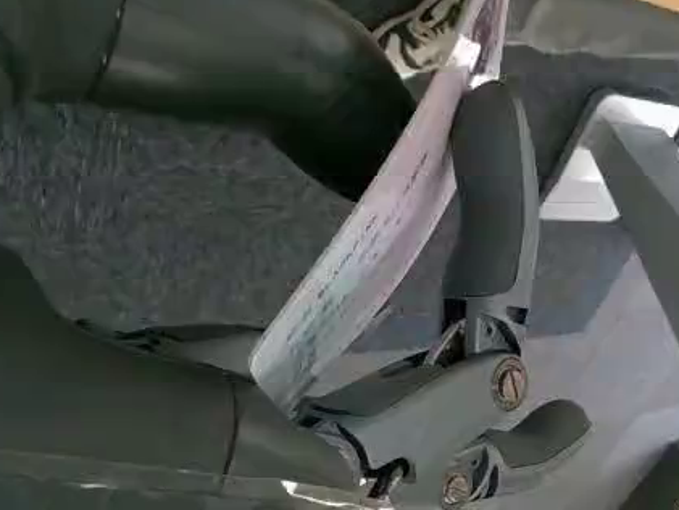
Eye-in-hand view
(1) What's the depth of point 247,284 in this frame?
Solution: 1.37 m.
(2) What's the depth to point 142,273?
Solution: It's 1.25 m away.
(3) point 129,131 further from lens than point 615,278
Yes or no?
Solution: no
